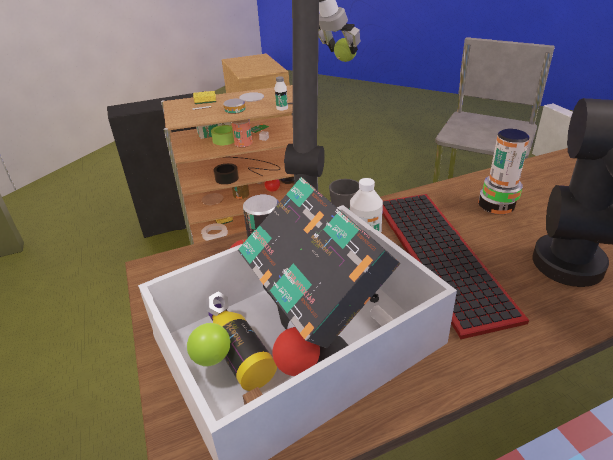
the surface at x=555, y=365 camera depth: 29 inches
viewer distance to the can @ x=508, y=158: 39 inches
the surface at x=393, y=230 / the can @ x=508, y=158 distance: 12 inches
the surface at x=285, y=432 vs the surface at x=511, y=263 closest: the surface at x=285, y=432
camera depth of the box @ x=316, y=262: 27 inches
the nut @ x=213, y=308 camera distance: 31 inches
the keyboard @ x=453, y=265 distance from viewpoint: 36 inches
range the box @ x=316, y=262 to the surface at x=511, y=263: 19 inches
